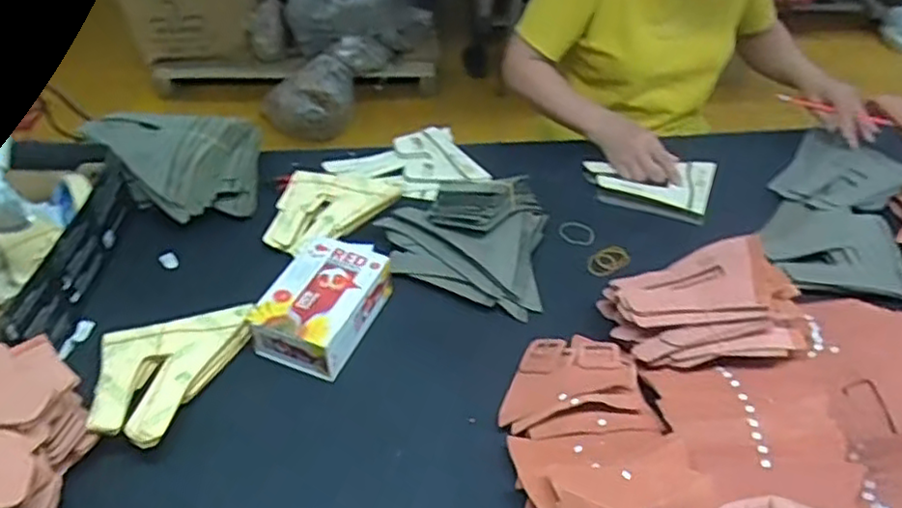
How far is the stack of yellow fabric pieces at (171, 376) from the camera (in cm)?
75.1
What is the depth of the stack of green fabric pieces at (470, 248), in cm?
90.2
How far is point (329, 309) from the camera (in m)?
0.784
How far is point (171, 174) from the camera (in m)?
0.915
